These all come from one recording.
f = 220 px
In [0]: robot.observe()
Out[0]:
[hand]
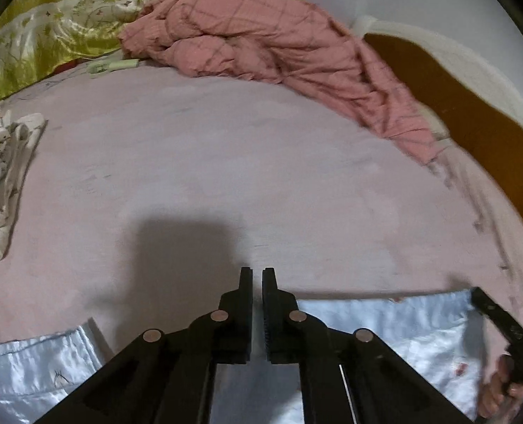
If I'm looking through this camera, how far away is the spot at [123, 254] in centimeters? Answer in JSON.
{"value_cm": 14.1}
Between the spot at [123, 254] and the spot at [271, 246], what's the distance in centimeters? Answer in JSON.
{"value_cm": 12.3}
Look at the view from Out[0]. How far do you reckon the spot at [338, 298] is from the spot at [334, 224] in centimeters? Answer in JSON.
{"value_cm": 8.2}
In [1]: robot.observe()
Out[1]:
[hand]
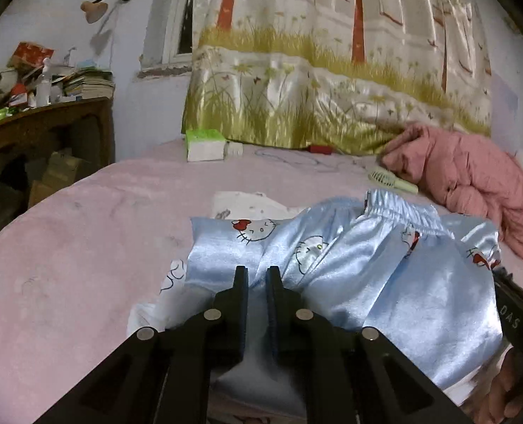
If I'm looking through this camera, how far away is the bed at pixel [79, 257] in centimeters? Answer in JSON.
{"value_cm": 17.5}
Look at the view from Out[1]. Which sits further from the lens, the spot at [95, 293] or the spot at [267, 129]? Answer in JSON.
{"value": "spot at [267, 129]"}
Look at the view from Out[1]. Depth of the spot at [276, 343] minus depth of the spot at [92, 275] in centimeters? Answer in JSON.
{"value_cm": -9.4}
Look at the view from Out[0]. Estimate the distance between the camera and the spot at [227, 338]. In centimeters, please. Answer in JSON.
{"value_cm": 6.4}
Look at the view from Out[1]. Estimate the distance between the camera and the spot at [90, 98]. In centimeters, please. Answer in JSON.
{"value_cm": 61.8}
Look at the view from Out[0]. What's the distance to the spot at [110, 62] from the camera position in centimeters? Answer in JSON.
{"value_cm": 42.0}
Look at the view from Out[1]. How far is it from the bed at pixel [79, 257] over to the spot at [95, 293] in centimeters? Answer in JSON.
{"value_cm": 6.5}
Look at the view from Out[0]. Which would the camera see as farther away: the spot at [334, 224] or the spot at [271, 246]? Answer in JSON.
{"value": "spot at [334, 224]"}
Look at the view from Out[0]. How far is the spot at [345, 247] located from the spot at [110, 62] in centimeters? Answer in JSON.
{"value_cm": 76.9}
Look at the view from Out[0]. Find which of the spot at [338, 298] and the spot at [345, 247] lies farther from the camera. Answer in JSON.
{"value": "spot at [345, 247]"}
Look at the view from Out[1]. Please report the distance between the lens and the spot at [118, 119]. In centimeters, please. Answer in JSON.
{"value_cm": 81.3}
